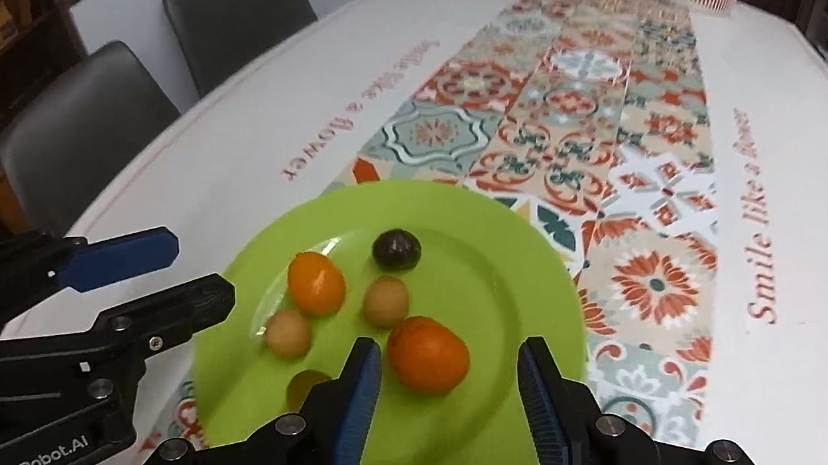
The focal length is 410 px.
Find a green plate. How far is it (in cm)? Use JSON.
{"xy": [445, 458], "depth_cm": 17.0}
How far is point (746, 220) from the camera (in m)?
0.258
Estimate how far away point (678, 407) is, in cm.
18.2
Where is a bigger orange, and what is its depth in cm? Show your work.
Position in the image: (427, 354)
Endpoints: (392, 330), (460, 382)
Apparent span = sqrt((460 - 392)^2 + (382 - 330)^2) = 86 px
Physical span ≈ 4.1 cm
Distance = focal length * physical span / apparent span = 410 * 4.1 / 86 = 19.5 cm
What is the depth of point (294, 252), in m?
0.252
